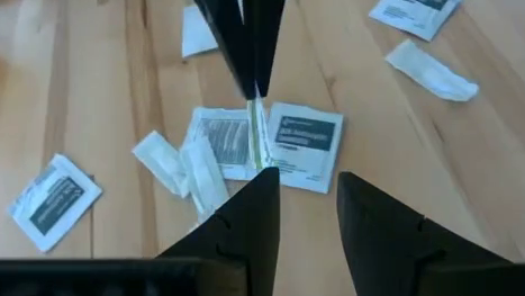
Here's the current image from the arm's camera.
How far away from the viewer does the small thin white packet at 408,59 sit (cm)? 25.0cm
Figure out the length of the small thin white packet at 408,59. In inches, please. 2.3in
